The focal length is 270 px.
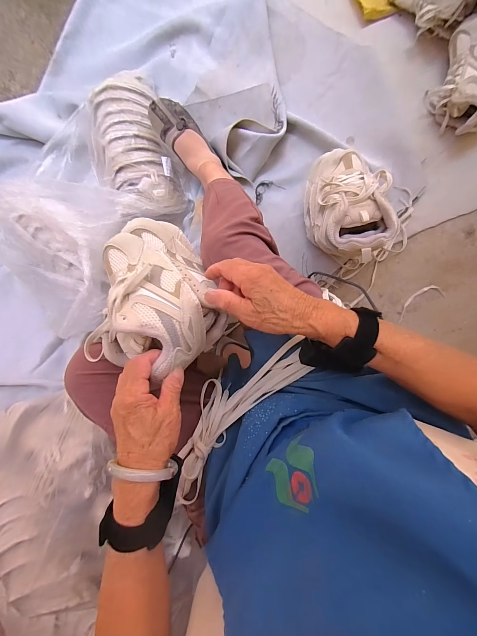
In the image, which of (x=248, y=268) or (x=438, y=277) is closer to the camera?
(x=248, y=268)

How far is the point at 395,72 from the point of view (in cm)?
68.2

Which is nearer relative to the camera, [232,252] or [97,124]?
[232,252]

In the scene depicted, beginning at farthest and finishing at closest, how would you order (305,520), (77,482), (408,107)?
(408,107) → (77,482) → (305,520)

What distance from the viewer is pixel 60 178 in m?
0.691

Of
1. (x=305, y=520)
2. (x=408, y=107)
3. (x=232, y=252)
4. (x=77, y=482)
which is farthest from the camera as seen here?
(x=408, y=107)

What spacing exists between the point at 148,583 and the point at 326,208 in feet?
1.895

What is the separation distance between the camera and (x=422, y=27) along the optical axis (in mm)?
637

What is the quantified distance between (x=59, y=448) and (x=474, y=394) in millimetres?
653

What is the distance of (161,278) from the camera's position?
328mm

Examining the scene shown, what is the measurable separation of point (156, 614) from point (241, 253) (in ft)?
1.265

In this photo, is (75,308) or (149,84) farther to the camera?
(149,84)

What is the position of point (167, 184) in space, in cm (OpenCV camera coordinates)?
(-17.3, -32.6, 67.3)

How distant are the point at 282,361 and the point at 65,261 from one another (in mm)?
555

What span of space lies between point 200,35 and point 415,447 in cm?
99.7

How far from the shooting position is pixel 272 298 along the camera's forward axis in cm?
27.9

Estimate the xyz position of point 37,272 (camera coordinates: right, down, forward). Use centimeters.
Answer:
(-47.7, -10.8, 65.2)

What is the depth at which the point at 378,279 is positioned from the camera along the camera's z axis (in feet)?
2.335

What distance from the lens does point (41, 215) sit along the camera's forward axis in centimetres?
60.4

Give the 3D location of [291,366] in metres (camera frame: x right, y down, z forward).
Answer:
(0.073, 0.067, 0.379)

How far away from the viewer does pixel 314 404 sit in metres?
0.337

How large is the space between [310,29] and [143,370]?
94.1 cm

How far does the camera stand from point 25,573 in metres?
0.484
